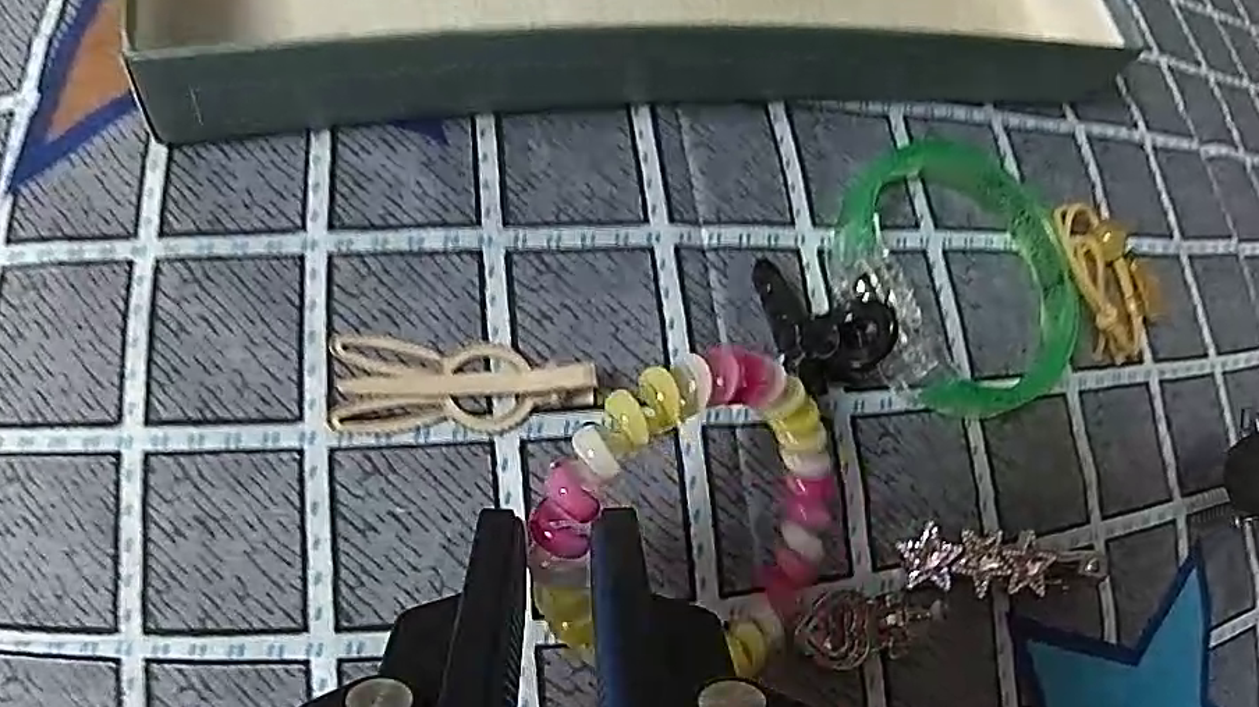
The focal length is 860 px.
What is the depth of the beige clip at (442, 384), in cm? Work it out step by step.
Physical size ≈ 5.5 cm
Opposite edges: (333, 384), (596, 384)
Apparent size = 596 - 333 = 263 px
Distance from the camera = focal length · physical size / apparent size = 860 · 5.5 / 263 = 18.0 cm
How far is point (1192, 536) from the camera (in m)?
0.202
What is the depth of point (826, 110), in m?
0.227
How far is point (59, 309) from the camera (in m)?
0.167
